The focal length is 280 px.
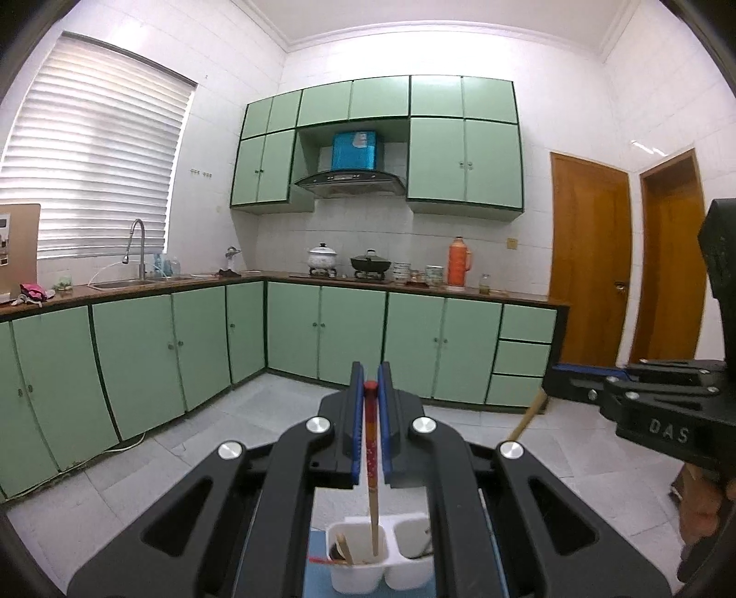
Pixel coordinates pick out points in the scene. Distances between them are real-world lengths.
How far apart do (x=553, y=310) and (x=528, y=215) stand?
0.871 meters

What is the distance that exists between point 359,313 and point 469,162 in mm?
1239

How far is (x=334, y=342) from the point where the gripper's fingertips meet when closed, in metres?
1.829

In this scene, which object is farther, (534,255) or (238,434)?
(534,255)

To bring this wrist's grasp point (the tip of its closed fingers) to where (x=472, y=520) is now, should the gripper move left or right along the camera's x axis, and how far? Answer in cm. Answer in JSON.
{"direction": "right", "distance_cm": 2.1}

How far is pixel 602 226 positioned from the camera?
1723 mm

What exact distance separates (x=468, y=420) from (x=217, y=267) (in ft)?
7.326

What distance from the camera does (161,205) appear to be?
1.481 meters

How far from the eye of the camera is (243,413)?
1491 millimetres

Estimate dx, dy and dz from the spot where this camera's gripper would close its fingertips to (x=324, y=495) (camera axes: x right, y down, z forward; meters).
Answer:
(-0.183, 0.759, 0.814)

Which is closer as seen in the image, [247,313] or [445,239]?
[247,313]

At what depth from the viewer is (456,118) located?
1.566 metres

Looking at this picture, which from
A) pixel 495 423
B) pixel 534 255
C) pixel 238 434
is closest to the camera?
pixel 238 434

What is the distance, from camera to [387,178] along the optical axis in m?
1.754

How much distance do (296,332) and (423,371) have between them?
0.940 m

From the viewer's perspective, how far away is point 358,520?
275 mm

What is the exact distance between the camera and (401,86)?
1.624 m

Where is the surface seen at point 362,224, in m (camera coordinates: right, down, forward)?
(-0.061, -0.644, 2.310)

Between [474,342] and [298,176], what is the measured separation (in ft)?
5.906

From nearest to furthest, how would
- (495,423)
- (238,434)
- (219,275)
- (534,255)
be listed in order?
(238,434) → (495,423) → (219,275) → (534,255)

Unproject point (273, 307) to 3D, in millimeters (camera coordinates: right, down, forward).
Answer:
(-722, 51, 2033)

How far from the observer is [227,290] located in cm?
162.4

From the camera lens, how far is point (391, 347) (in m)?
1.810

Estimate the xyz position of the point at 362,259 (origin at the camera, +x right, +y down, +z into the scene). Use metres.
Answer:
(-0.047, -0.288, 1.949)

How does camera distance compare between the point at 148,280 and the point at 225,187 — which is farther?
the point at 225,187

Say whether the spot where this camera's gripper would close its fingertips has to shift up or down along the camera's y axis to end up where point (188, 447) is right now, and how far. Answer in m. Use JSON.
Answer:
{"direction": "down", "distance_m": 0.694}

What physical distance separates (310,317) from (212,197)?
1.300 m
